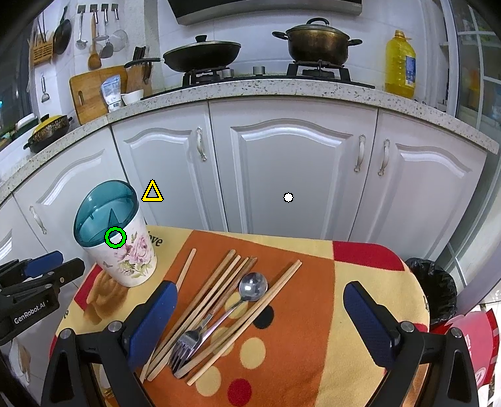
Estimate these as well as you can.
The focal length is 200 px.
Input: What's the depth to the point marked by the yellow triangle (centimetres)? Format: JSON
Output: {"answer_cm": 77.6}
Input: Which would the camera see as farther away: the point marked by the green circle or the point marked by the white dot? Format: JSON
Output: {"answer": "point marked by the white dot"}
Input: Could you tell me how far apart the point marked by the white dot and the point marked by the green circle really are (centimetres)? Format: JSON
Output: {"answer_cm": 50.3}
